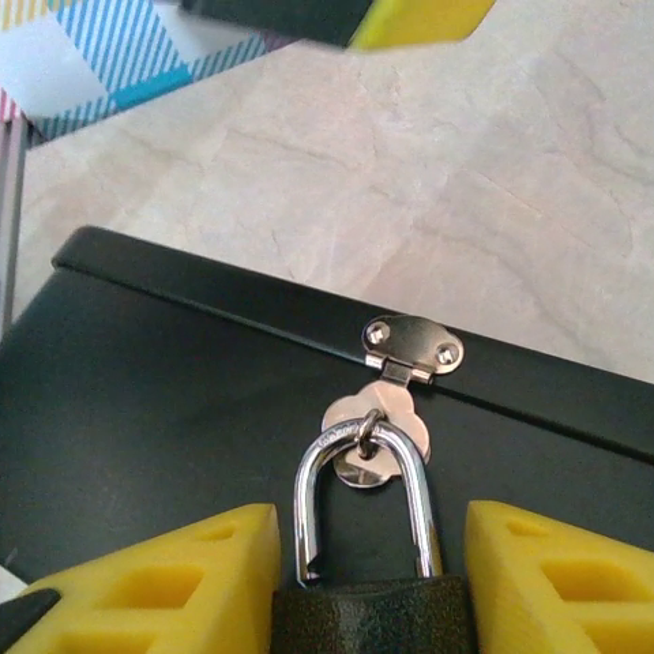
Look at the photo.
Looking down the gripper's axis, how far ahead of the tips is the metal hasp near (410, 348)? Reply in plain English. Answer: Ignoring sideways offset, the metal hasp near (410, 348) is ahead of the fingertips along the gripper's pointing direction by 3.7 centimeters.
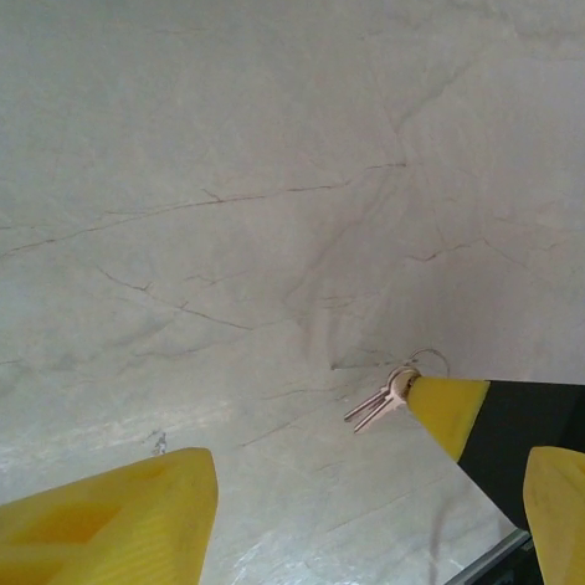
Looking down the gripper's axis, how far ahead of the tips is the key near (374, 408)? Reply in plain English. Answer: Ignoring sideways offset, the key near (374, 408) is ahead of the fingertips along the gripper's pointing direction by 12.5 centimeters.
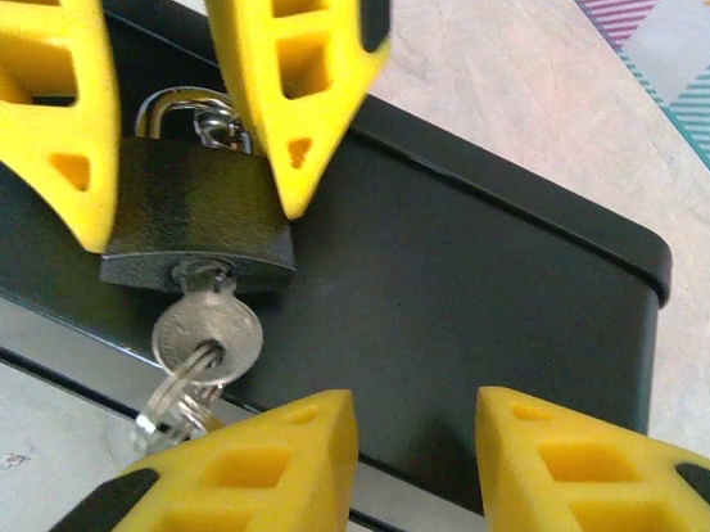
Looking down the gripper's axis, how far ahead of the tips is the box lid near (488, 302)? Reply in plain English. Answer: Ignoring sideways offset, the box lid near (488, 302) is ahead of the fingertips along the gripper's pointing direction by 3.2 centimeters.
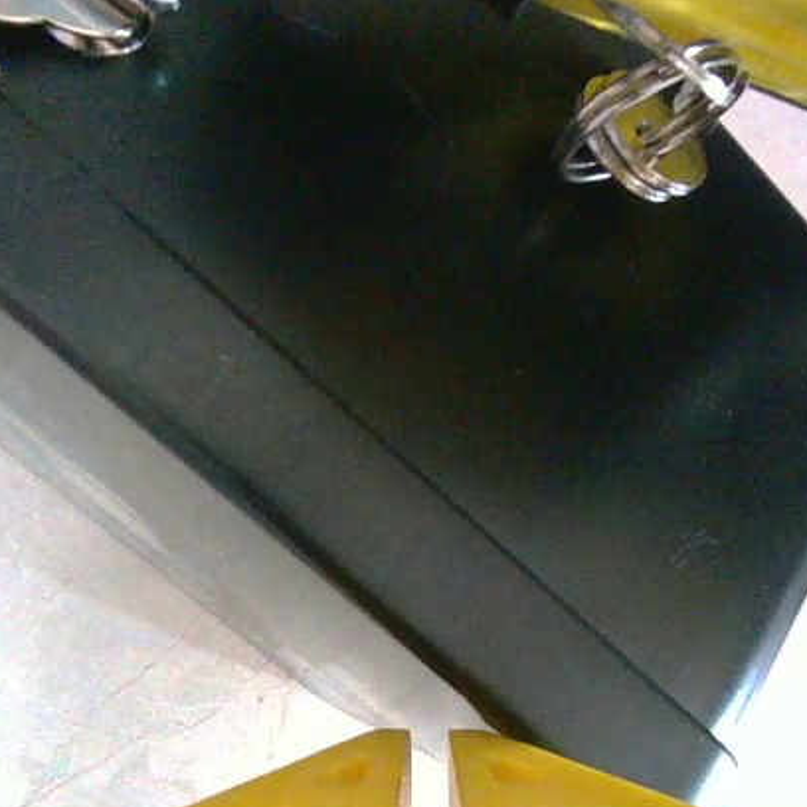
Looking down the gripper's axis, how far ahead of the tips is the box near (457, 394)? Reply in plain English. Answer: Ignoring sideways offset, the box near (457, 394) is ahead of the fingertips along the gripper's pointing direction by 2.2 centimeters.
